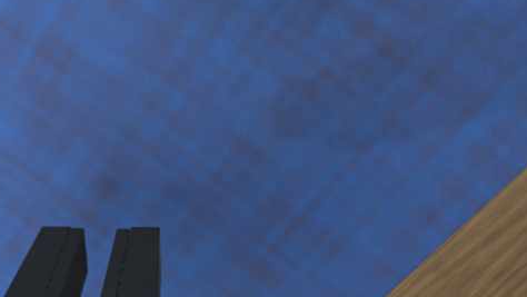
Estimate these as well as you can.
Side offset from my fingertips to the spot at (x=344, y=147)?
Right 4.5 centimetres.

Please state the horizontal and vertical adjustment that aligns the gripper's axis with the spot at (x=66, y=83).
Left 1.1 centimetres and up 2.1 centimetres.

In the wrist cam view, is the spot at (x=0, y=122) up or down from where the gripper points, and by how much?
Up 1.1 centimetres.

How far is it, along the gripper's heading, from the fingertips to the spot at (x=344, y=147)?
1.7 centimetres.

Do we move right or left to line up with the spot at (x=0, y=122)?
Left.

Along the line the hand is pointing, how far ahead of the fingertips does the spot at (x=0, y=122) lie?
2.8 centimetres.

